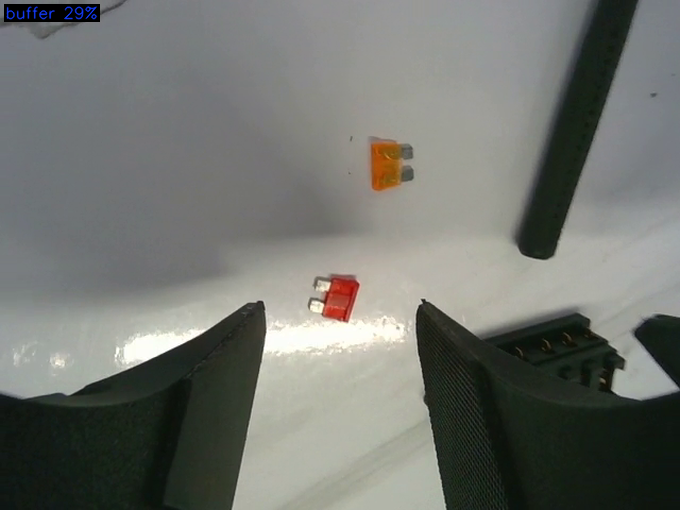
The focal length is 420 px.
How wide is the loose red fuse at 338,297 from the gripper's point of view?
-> 18 millimeters
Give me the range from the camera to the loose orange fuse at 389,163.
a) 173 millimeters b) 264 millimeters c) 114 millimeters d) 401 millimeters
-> a)
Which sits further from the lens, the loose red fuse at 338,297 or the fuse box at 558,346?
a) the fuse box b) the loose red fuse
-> a)
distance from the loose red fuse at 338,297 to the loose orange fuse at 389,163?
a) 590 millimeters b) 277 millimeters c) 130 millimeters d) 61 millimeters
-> d)
